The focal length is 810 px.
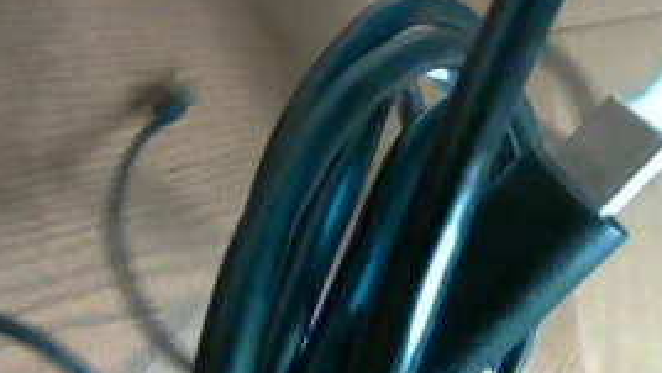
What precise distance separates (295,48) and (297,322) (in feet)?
1.229

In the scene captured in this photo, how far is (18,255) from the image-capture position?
27.9 cm

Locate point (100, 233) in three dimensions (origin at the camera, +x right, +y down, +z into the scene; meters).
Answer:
(-0.093, 0.019, 0.314)

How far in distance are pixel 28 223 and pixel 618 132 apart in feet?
0.700

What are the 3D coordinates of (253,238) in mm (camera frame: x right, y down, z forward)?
(-9, 6, 86)

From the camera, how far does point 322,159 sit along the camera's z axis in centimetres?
9.3

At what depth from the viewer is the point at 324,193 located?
9.3 centimetres

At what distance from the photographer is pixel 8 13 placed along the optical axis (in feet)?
0.936

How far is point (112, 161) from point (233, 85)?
95 mm

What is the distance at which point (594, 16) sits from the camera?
0.842m

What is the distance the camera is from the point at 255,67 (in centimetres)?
41.5

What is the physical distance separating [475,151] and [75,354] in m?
0.252

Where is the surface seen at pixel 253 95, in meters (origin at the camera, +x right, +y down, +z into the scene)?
(-0.041, -0.046, 0.413)

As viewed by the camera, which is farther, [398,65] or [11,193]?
[11,193]

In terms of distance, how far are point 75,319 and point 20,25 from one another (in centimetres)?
11.2

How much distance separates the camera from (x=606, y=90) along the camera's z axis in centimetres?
85.0

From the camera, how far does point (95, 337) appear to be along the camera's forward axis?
30.6cm

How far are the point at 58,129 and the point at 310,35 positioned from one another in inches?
7.81

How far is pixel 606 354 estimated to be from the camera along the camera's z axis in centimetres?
89.8
